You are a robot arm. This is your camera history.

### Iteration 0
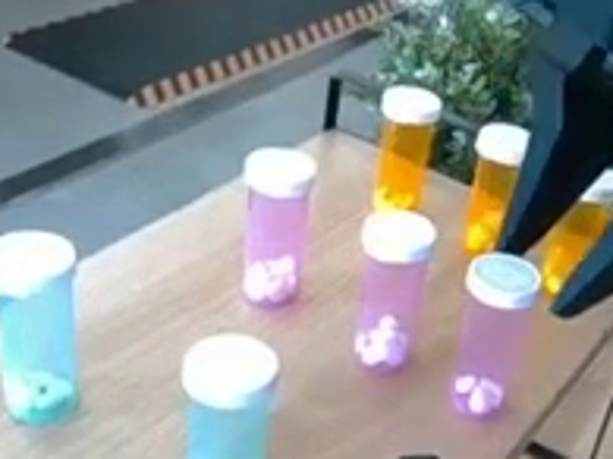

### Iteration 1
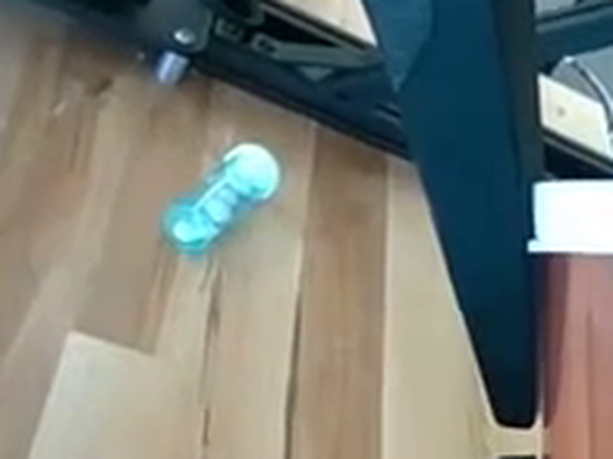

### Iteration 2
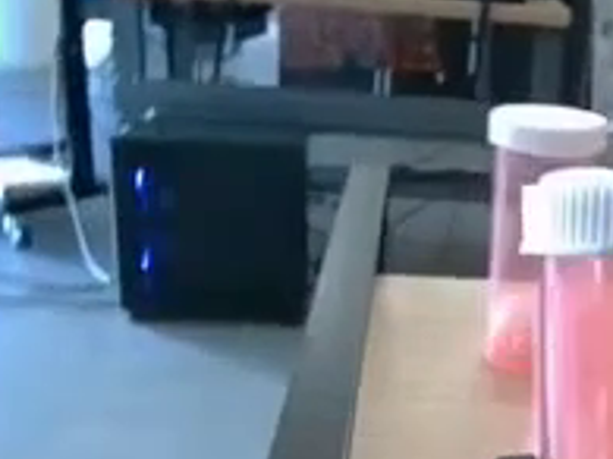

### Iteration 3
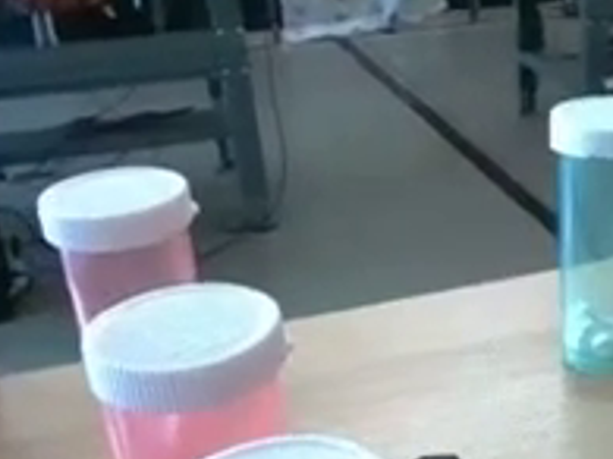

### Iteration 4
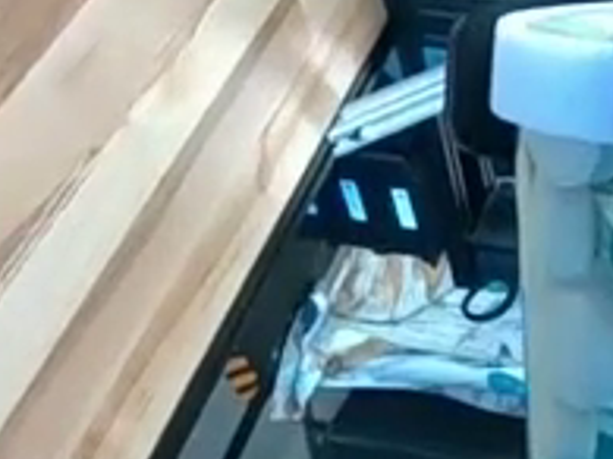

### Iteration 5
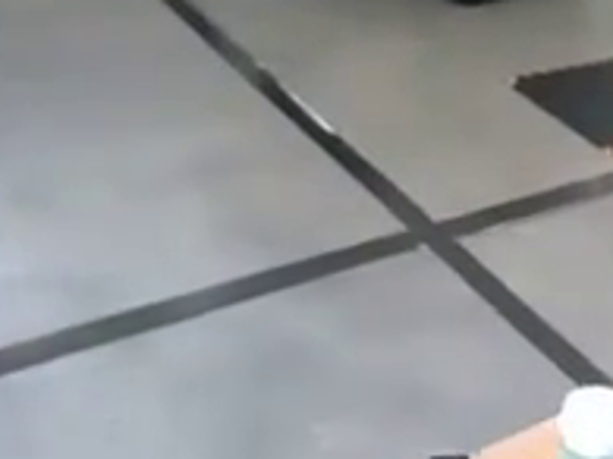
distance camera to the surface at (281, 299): 2.1m
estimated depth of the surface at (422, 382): 1.9m
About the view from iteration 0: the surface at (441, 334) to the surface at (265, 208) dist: 0.1m
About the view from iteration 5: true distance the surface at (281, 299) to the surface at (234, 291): 0.1m
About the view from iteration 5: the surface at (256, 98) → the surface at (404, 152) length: 0.4m
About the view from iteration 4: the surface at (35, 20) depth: 0.4m
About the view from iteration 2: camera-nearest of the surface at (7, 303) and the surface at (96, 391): The surface at (96, 391)
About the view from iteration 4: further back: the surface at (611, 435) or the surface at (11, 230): The surface at (11, 230)
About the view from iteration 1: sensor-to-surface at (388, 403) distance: 0.5m
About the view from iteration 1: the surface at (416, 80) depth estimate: 0.1m
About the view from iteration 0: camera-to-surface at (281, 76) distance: 3.0m
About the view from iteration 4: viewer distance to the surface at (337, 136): 0.6m
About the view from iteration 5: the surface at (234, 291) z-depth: 2.1m
